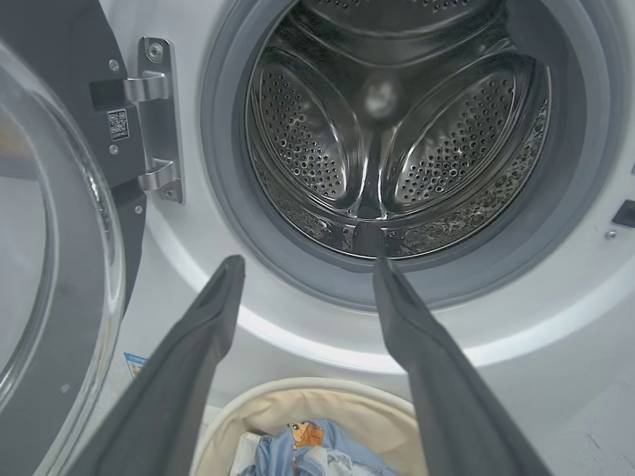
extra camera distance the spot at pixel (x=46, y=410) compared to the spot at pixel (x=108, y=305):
6.1 cm.
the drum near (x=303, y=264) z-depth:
36.5 cm.
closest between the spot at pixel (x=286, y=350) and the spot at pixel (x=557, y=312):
The spot at pixel (x=557, y=312).
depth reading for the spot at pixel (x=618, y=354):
31.8 cm.
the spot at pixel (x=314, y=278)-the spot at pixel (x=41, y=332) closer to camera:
The spot at pixel (x=41, y=332).
